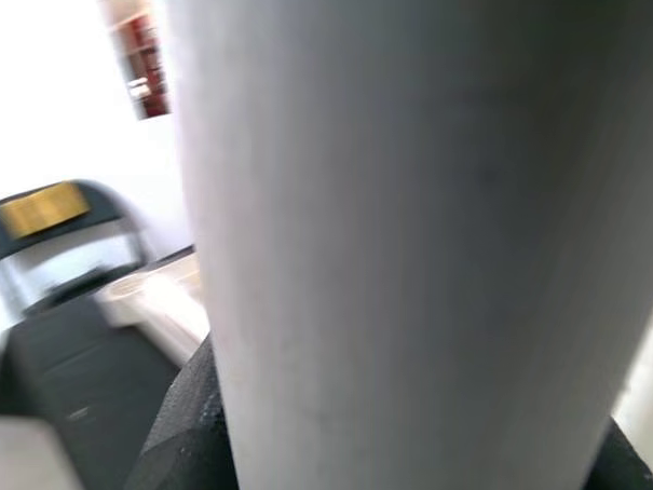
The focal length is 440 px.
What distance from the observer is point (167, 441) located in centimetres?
6.1

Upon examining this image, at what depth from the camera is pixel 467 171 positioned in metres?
0.043

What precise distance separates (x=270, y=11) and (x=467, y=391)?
4.7cm

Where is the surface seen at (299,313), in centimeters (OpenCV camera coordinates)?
(-0.3, 0.8, 5.3)

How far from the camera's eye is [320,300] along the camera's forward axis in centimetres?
5.1

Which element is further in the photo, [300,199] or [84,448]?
[84,448]

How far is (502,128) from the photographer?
42 millimetres

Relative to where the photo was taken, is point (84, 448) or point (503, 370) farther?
point (84, 448)

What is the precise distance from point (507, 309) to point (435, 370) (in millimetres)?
11

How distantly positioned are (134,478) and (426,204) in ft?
0.169

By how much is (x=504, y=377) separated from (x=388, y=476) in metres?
0.022

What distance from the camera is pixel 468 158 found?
0.043 m

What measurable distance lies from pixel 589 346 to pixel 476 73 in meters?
0.036

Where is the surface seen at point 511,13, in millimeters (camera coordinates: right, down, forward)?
(16, -21, 39)

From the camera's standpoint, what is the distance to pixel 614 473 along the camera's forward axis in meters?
0.062

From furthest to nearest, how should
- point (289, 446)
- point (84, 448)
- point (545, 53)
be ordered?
point (84, 448) → point (289, 446) → point (545, 53)

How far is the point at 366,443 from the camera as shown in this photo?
0.058 metres

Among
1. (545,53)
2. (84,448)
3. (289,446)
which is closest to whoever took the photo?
(545,53)

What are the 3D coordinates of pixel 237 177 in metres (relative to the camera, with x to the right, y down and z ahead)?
(-0.010, -0.008, 0.049)

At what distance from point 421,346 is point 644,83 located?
35mm

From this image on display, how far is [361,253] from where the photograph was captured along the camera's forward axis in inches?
1.87

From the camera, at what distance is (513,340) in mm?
51
